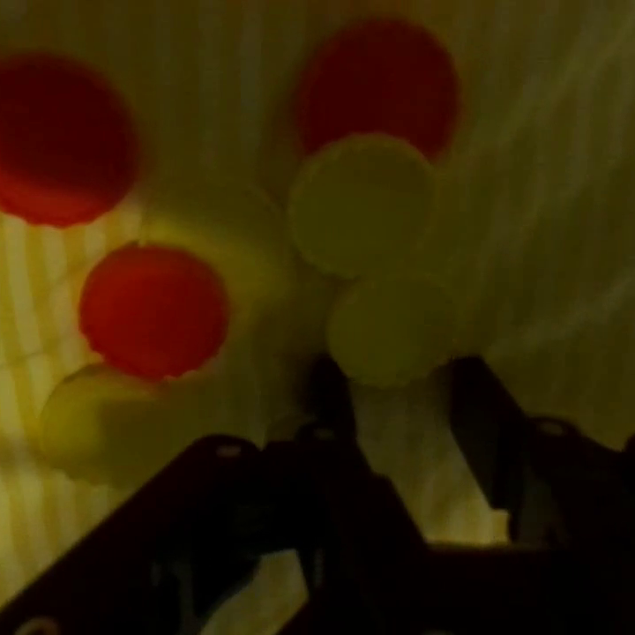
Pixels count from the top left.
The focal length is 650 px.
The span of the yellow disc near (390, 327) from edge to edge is 2.9 cm.
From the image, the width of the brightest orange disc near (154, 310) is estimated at 3.0 cm.
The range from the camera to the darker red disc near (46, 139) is 11.7 cm.
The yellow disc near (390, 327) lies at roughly 14.2 cm from the camera.
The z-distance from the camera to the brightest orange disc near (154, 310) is 13.3 cm.
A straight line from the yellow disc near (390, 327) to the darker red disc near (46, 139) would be 7.9 cm long.
